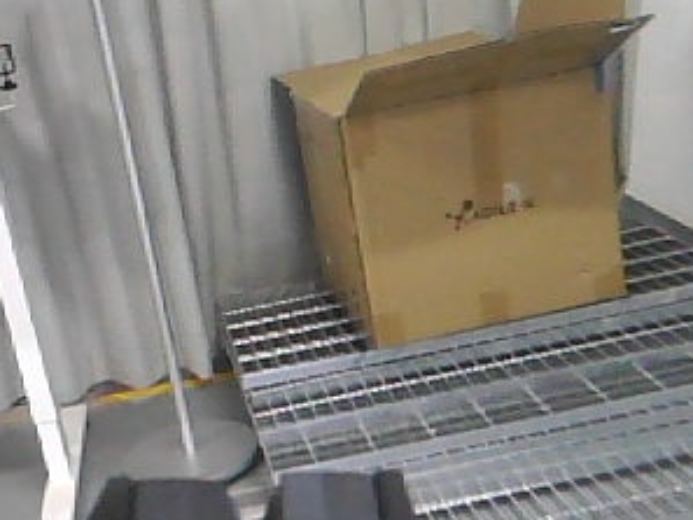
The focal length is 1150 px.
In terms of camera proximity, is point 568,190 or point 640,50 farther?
point 640,50

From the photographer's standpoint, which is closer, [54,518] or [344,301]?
[54,518]

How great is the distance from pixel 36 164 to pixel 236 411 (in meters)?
0.682

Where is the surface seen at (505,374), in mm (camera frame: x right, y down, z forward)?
(282, 205, 2096)

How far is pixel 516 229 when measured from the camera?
2094 millimetres

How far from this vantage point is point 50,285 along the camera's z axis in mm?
2492

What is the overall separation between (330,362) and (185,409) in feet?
1.017

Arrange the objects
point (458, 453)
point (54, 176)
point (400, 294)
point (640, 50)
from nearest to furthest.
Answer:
1. point (458, 453)
2. point (400, 294)
3. point (54, 176)
4. point (640, 50)

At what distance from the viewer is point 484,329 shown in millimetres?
2120

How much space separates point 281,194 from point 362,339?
582 mm

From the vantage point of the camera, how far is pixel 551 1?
2.303 m

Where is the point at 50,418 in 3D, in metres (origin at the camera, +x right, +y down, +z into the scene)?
(-0.551, 0.297, 2.116)

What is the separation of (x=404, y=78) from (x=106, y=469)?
0.965m

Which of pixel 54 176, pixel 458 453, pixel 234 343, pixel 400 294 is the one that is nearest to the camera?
pixel 458 453

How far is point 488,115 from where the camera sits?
2.028 m

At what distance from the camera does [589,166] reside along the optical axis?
2.099 metres

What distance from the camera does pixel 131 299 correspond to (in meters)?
2.531

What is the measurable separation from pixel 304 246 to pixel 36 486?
2.759 feet

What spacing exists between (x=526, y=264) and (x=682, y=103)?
0.807 meters

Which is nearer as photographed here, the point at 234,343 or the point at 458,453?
the point at 458,453

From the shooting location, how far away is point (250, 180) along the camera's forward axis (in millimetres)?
2619

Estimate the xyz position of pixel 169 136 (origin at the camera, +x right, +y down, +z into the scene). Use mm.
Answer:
(-385, -269, 2485)

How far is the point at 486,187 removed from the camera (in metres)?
2.061
